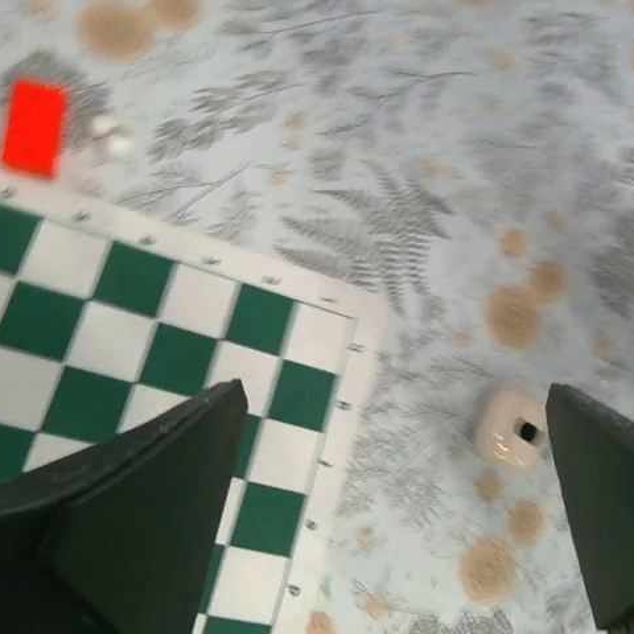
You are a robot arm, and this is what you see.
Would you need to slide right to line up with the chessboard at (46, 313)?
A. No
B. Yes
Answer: A.
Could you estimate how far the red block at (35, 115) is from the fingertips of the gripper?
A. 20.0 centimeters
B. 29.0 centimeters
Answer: B.
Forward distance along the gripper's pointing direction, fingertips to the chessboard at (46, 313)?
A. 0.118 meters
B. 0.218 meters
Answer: A.
